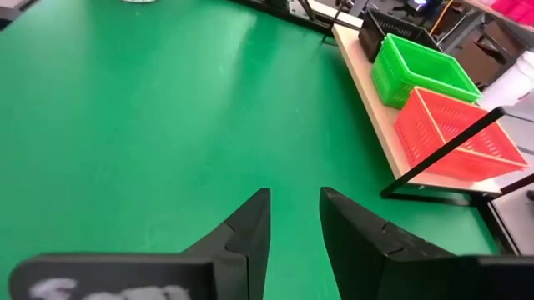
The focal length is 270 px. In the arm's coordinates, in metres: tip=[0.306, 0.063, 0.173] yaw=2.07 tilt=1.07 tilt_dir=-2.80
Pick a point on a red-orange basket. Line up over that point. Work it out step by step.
Red-orange basket: at (497, 162)
Going straight down, the gripper lands at: (223, 296)
Gap right in the picture: about 0.318 m
Gap up in the picture: about 0.156 m
Picture right, in the arm's axes = (cos(yaw), sin(yaw)) = (cos(2.07), sin(2.07)) = (-0.479, 0.878)
Picture up, in the arm's axes = (-sin(yaw), cos(yaw)) = (-0.878, -0.479)
Move = gap right * picture right + gap up * picture up = 0.318 * (-0.479, 0.878) + 0.156 * (-0.878, -0.479) = (-0.289, 0.204) m
Goal = tip + move = (0.306, 0.063) + (-0.289, 0.204) = (0.017, 0.267) m
Distance to move = sqrt((-0.289)^2 + 0.204^2) = 0.354 m
Lined up before the move (within 0.02 m)? 0.354 >= 0.02, so no
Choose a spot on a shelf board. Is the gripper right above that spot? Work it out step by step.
Shelf board: at (382, 113)
Going straight down, the gripper lands at: (223, 296)
Gap right in the picture: about 0.217 m
Gap up in the picture: about 0.268 m
Picture right, in the arm's axes = (cos(yaw), sin(yaw)) = (cos(2.07), sin(2.07)) = (-0.479, 0.878)
Picture up, in the arm's axes = (-sin(yaw), cos(yaw)) = (-0.878, -0.479)
Move = gap right * picture right + gap up * picture up = 0.217 * (-0.479, 0.878) + 0.268 * (-0.878, -0.479) = (-0.339, 0.062) m
Goal = tip + move = (0.306, 0.063) + (-0.339, 0.062) = (-0.033, 0.125) m
Distance to move = sqrt((-0.339)^2 + 0.062^2) = 0.345 m
Lined up (within 0.02 m)? 0.345 >= 0.02, so no
